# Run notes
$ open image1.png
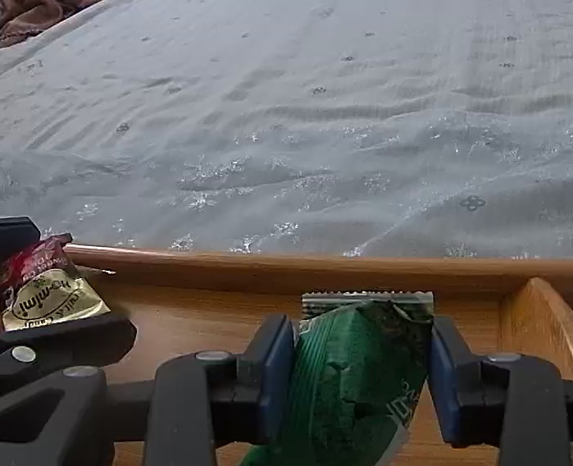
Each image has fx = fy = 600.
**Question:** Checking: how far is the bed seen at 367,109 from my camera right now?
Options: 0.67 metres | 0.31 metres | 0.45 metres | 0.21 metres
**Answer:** 0.45 metres

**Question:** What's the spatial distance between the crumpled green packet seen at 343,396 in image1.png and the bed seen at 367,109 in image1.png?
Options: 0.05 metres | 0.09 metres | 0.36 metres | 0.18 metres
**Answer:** 0.36 metres

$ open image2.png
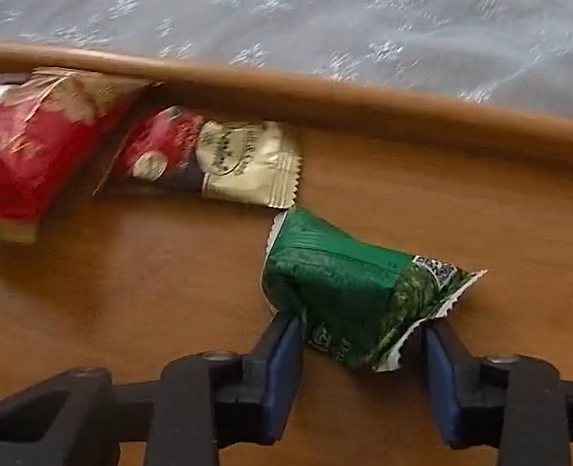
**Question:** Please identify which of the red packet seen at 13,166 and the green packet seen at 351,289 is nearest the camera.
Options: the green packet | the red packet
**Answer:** the green packet

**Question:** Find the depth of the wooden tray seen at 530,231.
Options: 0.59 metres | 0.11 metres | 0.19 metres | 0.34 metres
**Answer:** 0.19 metres

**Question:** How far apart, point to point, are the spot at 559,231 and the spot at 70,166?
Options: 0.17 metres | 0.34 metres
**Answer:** 0.17 metres

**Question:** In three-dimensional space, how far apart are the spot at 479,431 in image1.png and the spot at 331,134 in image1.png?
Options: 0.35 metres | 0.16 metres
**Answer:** 0.35 metres

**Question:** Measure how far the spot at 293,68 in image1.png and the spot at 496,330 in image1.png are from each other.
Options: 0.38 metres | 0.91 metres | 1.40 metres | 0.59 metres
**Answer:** 0.38 metres

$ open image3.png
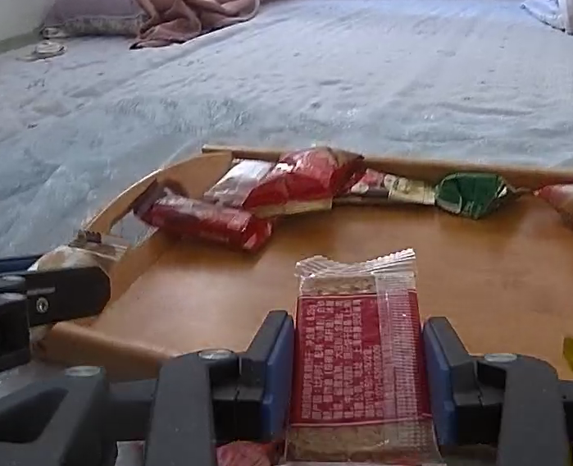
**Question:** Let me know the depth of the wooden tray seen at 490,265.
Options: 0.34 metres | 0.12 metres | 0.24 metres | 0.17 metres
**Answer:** 0.34 metres

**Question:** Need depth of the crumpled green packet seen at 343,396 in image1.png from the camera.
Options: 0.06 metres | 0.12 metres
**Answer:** 0.12 metres

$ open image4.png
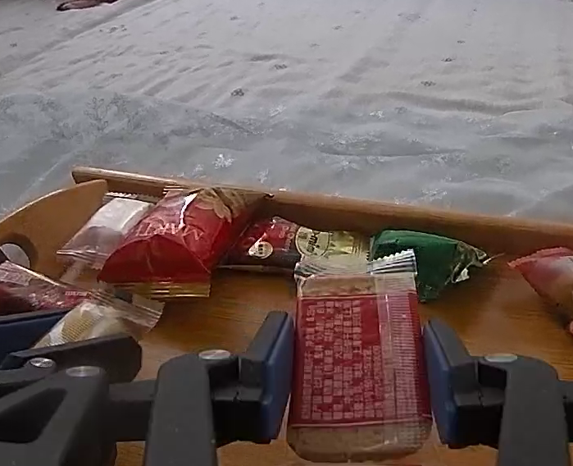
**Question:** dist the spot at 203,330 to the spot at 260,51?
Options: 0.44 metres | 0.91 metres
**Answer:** 0.44 metres

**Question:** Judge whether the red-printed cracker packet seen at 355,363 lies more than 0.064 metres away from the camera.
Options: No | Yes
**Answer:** Yes

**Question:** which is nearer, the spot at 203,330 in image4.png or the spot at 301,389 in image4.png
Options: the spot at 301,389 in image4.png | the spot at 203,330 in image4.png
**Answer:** the spot at 301,389 in image4.png

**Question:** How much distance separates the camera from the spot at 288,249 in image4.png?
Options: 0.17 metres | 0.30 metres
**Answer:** 0.30 metres

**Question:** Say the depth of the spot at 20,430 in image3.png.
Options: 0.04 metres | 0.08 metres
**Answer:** 0.08 metres

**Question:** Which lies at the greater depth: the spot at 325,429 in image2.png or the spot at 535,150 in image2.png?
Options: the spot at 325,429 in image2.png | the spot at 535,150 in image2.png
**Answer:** the spot at 535,150 in image2.png

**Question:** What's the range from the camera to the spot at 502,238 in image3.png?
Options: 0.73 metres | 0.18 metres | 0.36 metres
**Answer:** 0.36 metres

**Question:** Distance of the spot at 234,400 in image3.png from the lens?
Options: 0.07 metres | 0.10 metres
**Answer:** 0.10 metres

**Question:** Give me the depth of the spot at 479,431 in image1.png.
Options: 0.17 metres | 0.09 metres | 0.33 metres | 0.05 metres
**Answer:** 0.09 metres

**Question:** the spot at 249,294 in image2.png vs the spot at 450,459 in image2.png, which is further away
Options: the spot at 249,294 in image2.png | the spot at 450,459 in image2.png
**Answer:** the spot at 249,294 in image2.png

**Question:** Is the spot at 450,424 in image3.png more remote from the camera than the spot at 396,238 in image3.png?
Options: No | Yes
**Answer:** No

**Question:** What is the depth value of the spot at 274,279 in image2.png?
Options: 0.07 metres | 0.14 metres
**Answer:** 0.14 metres

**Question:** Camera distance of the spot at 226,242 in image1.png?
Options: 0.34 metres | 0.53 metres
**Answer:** 0.34 metres

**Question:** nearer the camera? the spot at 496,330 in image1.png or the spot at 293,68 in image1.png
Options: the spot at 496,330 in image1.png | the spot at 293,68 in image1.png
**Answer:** the spot at 496,330 in image1.png

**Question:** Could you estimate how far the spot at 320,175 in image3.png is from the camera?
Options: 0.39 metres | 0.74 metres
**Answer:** 0.39 metres

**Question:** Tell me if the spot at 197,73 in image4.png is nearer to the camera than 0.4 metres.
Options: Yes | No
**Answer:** No

